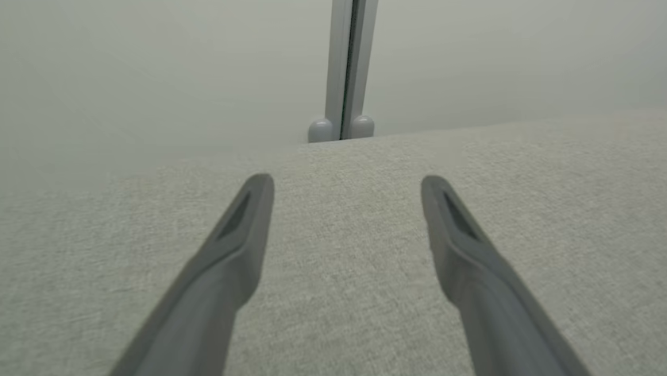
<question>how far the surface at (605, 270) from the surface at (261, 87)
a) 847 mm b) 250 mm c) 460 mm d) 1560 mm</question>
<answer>c</answer>
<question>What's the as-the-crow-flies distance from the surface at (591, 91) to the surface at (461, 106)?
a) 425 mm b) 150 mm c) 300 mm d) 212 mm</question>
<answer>c</answer>
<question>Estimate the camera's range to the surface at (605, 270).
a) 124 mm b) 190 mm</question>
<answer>b</answer>
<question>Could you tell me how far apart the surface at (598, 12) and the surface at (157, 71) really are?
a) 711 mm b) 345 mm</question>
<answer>a</answer>
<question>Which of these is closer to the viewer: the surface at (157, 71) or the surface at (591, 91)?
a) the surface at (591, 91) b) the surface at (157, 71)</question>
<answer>b</answer>
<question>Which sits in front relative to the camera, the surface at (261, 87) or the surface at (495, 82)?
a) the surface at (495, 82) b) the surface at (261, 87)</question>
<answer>b</answer>
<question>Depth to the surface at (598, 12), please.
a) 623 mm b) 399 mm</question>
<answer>a</answer>
